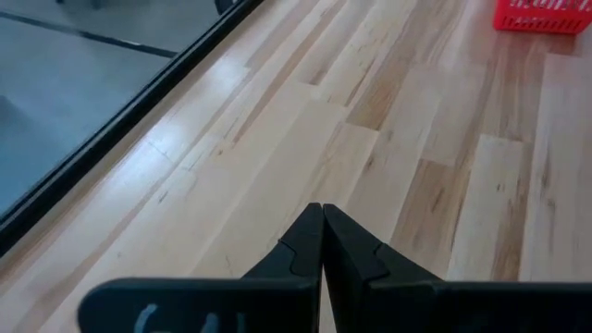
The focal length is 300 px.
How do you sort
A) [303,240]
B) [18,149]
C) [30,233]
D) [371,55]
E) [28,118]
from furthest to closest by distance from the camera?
[28,118] > [18,149] > [371,55] > [30,233] > [303,240]

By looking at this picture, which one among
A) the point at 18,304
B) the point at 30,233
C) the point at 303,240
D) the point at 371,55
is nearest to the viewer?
the point at 303,240

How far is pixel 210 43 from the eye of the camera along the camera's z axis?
0.442 m

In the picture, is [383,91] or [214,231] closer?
[214,231]

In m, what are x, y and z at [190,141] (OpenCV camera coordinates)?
(-0.121, -0.031, 0.337)

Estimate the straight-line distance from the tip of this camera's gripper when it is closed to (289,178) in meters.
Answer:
0.179

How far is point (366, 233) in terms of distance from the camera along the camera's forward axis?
8.1 centimetres

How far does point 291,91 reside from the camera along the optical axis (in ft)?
1.185

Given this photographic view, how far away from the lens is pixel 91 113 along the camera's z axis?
194.9 centimetres

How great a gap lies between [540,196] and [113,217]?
0.380m

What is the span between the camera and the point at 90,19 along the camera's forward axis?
2815 mm

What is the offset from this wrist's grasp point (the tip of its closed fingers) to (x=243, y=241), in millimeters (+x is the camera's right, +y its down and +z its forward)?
(-56, 42, 146)

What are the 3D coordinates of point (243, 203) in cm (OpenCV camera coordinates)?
(-5.0, 3.2, 27.8)

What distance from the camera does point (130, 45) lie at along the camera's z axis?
2381mm

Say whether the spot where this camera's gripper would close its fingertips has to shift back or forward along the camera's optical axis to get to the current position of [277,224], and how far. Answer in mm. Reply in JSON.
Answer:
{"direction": "forward", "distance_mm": 151}

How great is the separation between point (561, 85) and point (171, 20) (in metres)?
2.864

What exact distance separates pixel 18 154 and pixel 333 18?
2222mm

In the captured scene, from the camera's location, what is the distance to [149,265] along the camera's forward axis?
256mm

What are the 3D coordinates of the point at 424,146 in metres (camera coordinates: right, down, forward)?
(0.120, -0.022, 0.284)

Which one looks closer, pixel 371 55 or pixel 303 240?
pixel 303 240

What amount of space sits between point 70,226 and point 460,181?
1.210 ft

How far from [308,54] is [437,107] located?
0.183m

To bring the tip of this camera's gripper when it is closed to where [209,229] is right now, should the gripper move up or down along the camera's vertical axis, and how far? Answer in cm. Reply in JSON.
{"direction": "down", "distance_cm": 3.4}

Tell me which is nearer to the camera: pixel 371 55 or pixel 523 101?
pixel 523 101

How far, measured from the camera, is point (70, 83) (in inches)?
86.43

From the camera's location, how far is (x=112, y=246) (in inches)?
10.72

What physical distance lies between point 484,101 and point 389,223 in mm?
174
